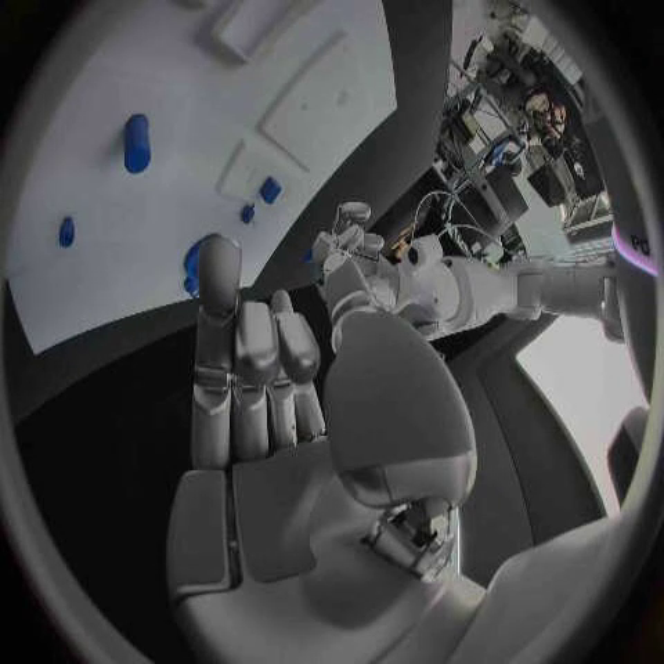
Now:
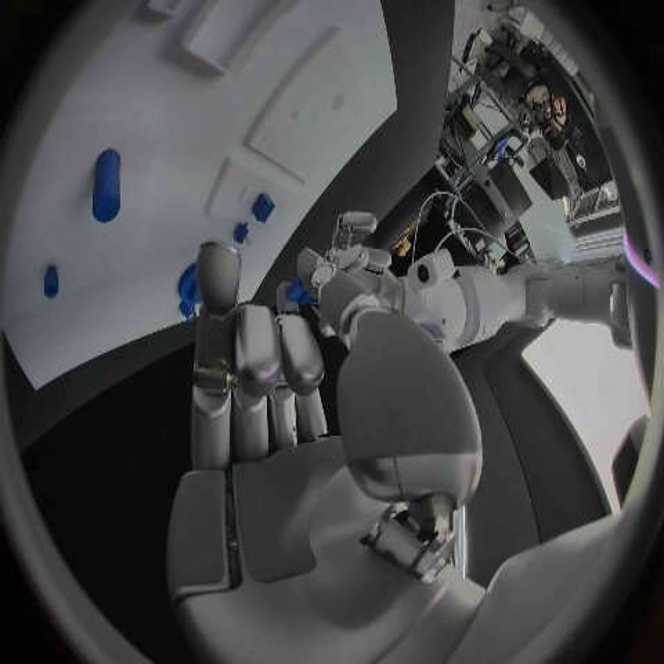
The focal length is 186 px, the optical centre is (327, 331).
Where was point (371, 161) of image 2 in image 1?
[371, 156]
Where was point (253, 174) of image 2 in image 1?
[264, 158]
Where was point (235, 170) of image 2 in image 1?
[248, 152]
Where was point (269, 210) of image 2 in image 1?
[275, 194]
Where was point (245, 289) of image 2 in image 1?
[247, 275]
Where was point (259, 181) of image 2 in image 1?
[268, 166]
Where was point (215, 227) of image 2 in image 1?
[224, 205]
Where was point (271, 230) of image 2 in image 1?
[276, 213]
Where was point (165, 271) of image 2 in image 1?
[174, 244]
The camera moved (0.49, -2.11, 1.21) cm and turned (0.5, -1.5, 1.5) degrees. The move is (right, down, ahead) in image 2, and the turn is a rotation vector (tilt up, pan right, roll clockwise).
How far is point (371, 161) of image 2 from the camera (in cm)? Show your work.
Match in image 1: (371, 156)
Lens distortion: too large to triangulate
Depth by eye ≈ 27.5 cm
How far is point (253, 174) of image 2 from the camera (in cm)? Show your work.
Match in image 1: (264, 158)
Lens distortion: too large to triangulate
Depth by eye ≈ 14.6 cm
